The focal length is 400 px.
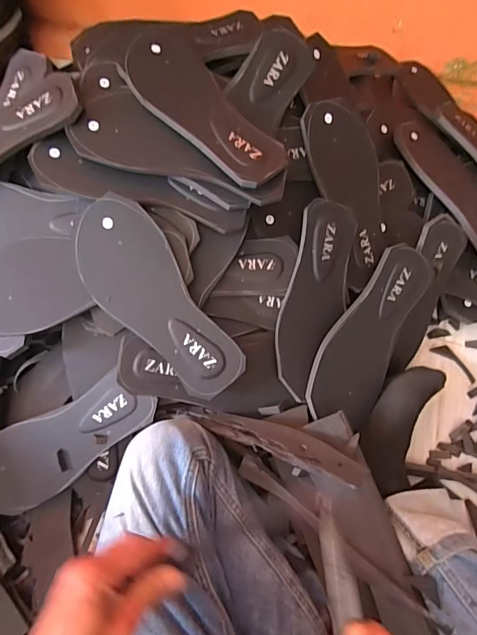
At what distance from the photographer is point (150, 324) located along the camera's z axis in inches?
18.07

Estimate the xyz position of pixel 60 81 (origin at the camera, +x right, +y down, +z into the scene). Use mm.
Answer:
(-201, -267, 455)

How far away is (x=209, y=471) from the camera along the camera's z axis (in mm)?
430

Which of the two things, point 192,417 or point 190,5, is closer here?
point 192,417

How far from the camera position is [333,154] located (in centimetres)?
53.1

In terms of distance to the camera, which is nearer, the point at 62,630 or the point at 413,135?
the point at 62,630

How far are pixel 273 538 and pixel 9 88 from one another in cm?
63.1

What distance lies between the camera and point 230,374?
1.522 feet

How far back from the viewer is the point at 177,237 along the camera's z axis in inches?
18.23

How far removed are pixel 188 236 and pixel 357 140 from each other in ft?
0.897

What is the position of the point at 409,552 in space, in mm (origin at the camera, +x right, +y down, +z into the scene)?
(183, 252, 429)

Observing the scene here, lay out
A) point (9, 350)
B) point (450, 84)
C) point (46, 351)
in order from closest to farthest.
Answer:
point (9, 350) < point (46, 351) < point (450, 84)

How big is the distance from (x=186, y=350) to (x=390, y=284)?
10.64 inches

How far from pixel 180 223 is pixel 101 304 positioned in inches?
5.18

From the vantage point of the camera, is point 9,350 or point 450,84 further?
point 450,84

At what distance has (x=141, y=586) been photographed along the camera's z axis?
30.8cm

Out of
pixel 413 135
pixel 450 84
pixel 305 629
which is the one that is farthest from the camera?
pixel 450 84

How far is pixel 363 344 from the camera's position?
1.672ft

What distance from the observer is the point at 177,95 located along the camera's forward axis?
1.564 feet

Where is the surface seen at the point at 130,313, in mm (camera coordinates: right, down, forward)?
(-122, -4, 455)

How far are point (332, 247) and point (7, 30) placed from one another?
828 millimetres

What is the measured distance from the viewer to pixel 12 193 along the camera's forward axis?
1.539 ft

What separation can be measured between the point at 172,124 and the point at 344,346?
1.097 feet
